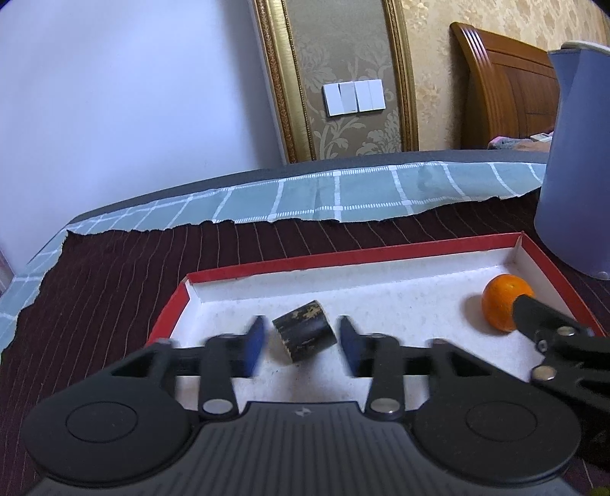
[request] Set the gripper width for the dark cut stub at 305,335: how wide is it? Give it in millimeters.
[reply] About 33mm
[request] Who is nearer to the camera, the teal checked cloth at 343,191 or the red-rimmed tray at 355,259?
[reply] The red-rimmed tray
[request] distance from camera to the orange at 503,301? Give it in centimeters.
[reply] About 16.0cm
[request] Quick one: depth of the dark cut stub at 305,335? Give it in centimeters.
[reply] About 17.5cm
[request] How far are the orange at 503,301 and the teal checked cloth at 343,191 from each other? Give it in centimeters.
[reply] About 28.2cm
